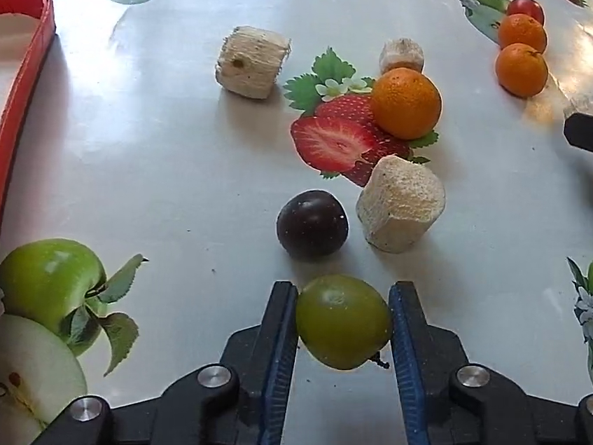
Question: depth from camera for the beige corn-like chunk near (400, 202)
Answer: 15.6 cm

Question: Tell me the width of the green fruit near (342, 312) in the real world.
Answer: 2.4 cm

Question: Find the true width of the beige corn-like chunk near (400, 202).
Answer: 3.0 cm

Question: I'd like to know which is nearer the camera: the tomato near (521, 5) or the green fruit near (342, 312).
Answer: the green fruit

